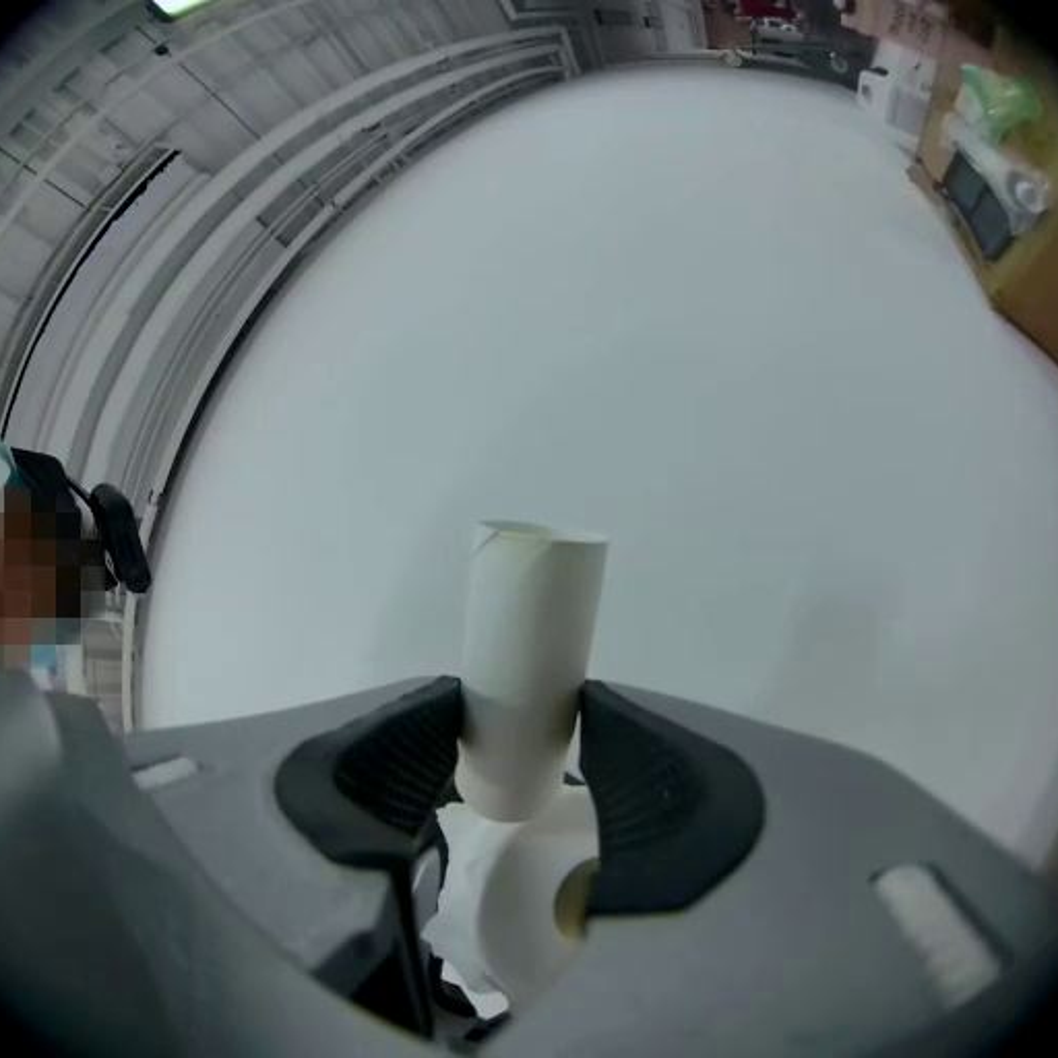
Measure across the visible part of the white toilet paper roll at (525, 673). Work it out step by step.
Real size ≈ 4.0 cm
Endpoints: (464, 665), (581, 682)
Apparent size = sqrt((581 - 464)^2 + (682 - 665)^2) = 118 px
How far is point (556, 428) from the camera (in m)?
0.294
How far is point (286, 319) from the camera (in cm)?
76.1
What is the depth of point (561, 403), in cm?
29.9
